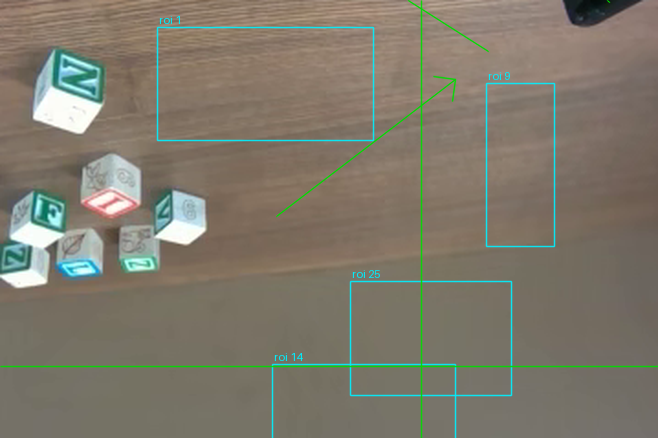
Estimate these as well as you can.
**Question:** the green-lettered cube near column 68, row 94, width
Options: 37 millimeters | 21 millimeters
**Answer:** 37 millimeters

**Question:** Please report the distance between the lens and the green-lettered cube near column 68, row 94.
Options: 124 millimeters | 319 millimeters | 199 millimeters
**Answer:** 319 millimeters

